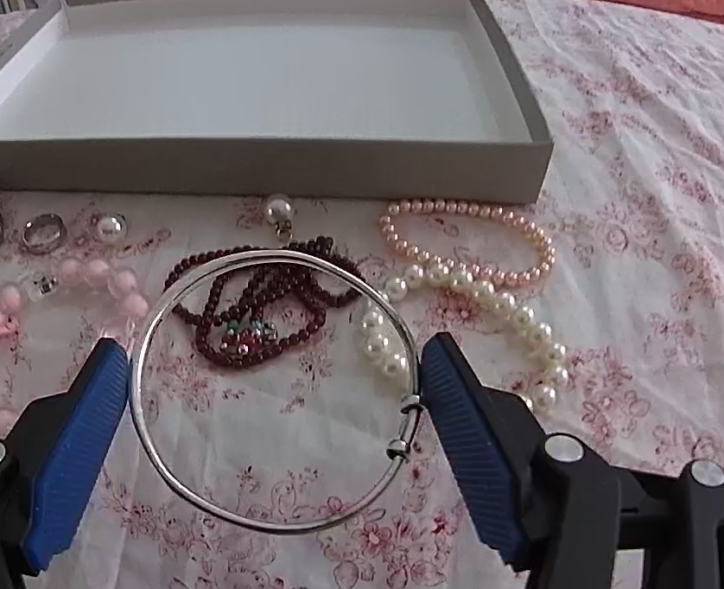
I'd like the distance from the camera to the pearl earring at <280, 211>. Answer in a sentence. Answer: From where the picture was taken, the pearl earring at <280, 211> is about 21.9 cm away.
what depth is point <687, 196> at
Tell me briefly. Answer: The image puts point <687, 196> at a depth of 24.8 cm.
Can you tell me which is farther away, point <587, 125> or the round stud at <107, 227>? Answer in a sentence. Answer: Out of point <587, 125> and the round stud at <107, 227>, the one further from the camera is point <587, 125>.
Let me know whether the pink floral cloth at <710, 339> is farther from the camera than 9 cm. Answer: Yes
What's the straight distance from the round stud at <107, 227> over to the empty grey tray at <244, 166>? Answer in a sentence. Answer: From the round stud at <107, 227> to the empty grey tray at <244, 166> it is 6.5 cm.
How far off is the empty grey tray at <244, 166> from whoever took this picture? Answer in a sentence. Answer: In camera coordinates, the empty grey tray at <244, 166> has a depth of 21.7 cm.
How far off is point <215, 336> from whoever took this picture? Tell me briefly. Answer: The camera sees point <215, 336> at a depth of 19.0 cm.
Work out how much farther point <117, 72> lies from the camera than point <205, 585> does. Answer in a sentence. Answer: Behind point <205, 585>, at a greater camera distance, sits point <117, 72>, by 16.3 cm.
